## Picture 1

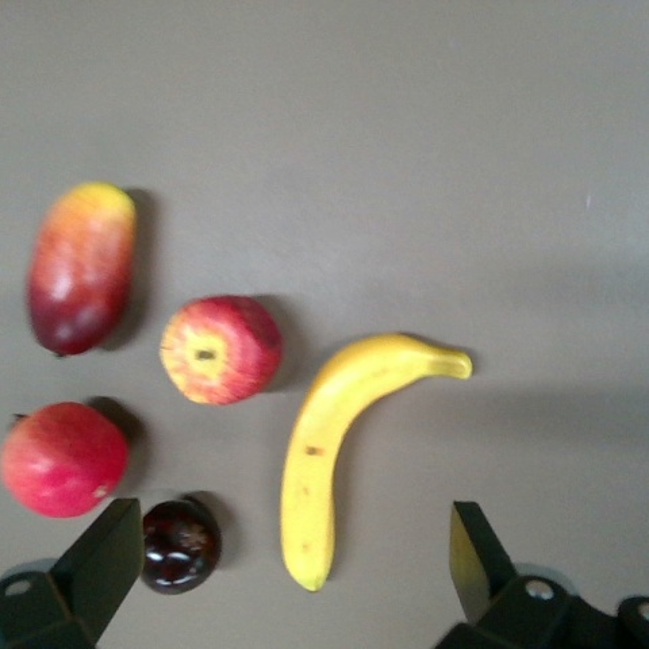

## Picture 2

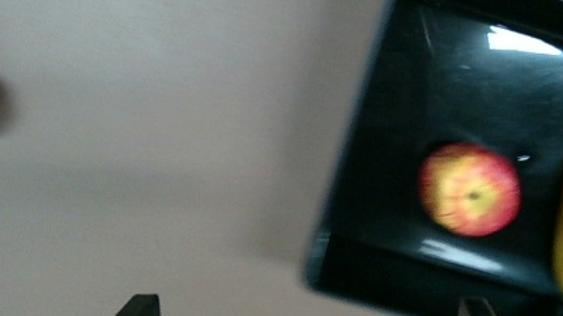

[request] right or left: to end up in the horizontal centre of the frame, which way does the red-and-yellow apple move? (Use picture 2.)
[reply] Left
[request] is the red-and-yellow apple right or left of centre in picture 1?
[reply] Left
